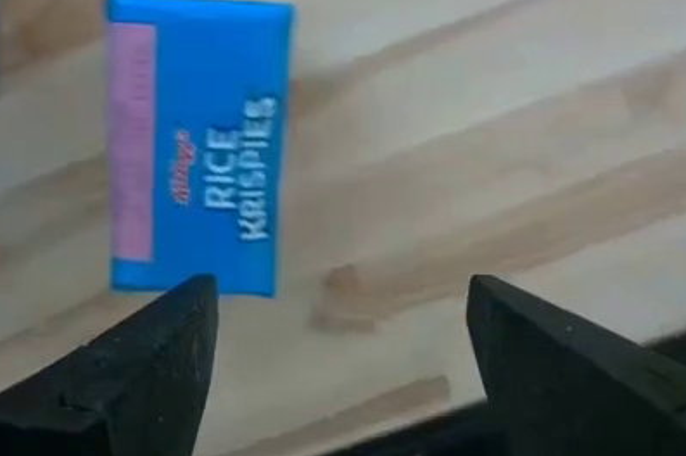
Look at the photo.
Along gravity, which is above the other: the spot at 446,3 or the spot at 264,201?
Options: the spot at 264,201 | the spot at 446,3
the spot at 264,201
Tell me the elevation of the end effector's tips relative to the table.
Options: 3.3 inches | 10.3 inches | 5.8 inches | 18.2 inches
5.8 inches
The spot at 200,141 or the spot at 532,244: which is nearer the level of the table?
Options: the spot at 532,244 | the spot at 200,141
the spot at 532,244
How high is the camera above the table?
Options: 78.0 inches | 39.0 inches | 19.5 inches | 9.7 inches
9.7 inches
